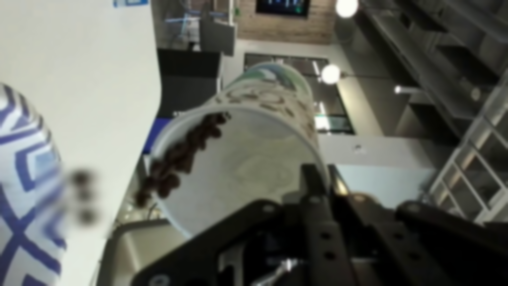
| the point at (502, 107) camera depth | 3.04 m |
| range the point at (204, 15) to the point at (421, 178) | 3.31 m |
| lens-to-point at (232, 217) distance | 0.11 m |
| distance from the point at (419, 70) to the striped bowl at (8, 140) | 4.16 m |
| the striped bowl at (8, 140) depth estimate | 0.17 m |
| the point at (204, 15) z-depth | 4.14 m |
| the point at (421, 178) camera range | 3.93 m |
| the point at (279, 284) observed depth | 0.09 m |
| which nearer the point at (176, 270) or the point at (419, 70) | the point at (176, 270) |
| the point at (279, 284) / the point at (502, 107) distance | 3.76 m |
